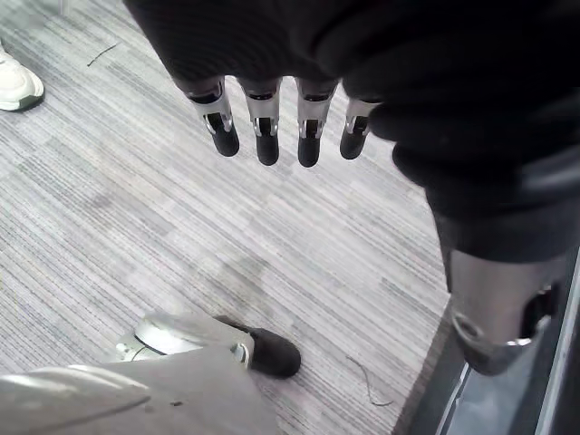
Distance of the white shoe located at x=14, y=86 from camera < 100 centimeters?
Yep

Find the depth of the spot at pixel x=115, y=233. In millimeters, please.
547 millimeters

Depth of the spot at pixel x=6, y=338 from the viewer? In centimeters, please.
47.0 centimeters

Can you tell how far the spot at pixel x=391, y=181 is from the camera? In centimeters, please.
65.4 centimeters

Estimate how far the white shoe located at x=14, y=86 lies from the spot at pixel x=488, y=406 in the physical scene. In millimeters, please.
1078 millimeters

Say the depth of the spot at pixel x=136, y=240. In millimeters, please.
548 millimeters

